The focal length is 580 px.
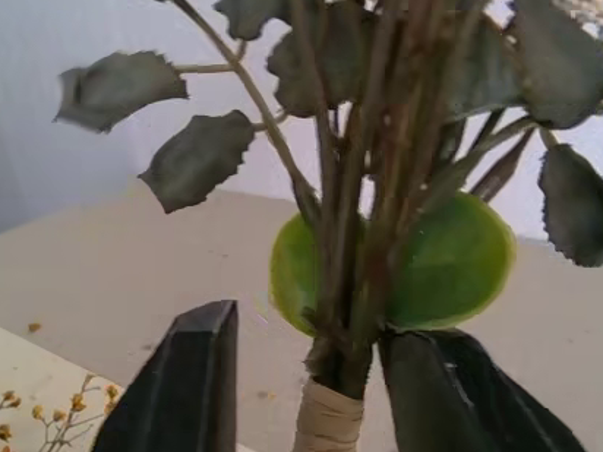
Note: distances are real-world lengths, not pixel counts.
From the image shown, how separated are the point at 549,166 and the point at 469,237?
2.6cm

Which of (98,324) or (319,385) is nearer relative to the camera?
(319,385)

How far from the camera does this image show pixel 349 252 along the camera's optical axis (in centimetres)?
9.6

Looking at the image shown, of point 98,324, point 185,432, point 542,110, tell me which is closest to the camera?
point 185,432

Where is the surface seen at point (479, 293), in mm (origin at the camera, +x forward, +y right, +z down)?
(97, 29, 11)

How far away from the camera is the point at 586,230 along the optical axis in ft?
0.339

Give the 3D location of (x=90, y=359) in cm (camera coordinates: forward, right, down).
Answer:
(45.7, -17.3, 10.9)

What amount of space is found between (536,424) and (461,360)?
0.015 meters

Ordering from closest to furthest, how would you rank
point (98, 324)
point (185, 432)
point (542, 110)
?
point (185, 432), point (542, 110), point (98, 324)

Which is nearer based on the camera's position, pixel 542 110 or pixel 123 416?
pixel 123 416

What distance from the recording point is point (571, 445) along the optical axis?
0.070 meters

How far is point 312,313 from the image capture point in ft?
0.324

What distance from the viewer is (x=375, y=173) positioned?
0.094 m

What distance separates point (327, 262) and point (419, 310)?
17 mm

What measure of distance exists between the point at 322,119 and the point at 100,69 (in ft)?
0.119

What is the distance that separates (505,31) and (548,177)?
3.2 centimetres

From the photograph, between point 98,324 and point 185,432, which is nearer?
point 185,432

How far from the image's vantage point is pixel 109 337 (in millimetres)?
489

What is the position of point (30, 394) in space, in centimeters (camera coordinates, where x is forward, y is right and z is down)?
(41.2, -20.4, 12.6)

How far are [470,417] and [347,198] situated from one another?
39 mm

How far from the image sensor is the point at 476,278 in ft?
0.315

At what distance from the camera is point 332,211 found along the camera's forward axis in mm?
96

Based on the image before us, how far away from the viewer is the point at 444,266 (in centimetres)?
9.6
